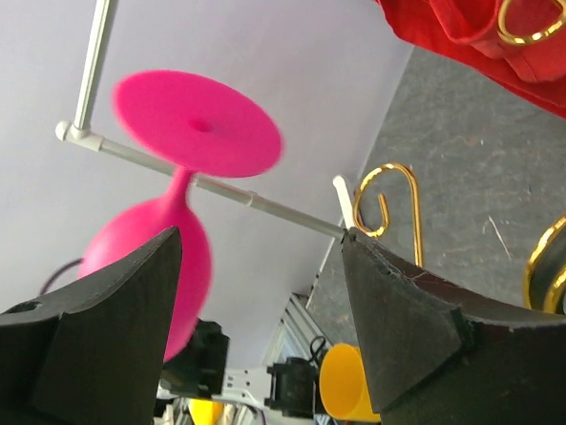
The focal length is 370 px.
how far till the fingertips are even with the red cloth near (442, 10) The red cloth near (442, 10) is 0.174 meters ahead.
How far to the left or right of where the gripper is pointing is the red cloth near (442, 10)? Roughly 0.122 meters right.
